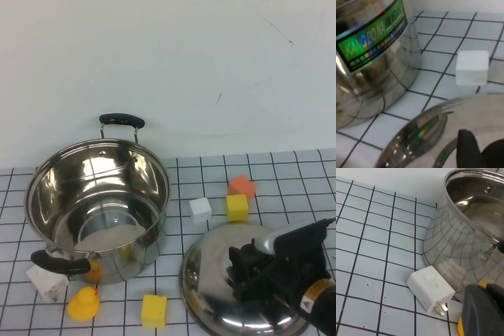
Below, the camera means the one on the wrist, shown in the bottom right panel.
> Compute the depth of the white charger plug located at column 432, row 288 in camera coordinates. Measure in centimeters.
Roughly 34.6 centimeters.
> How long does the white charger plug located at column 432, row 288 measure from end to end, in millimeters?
It comes to about 71 millimeters.
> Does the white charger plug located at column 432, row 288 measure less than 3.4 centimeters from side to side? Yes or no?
No.
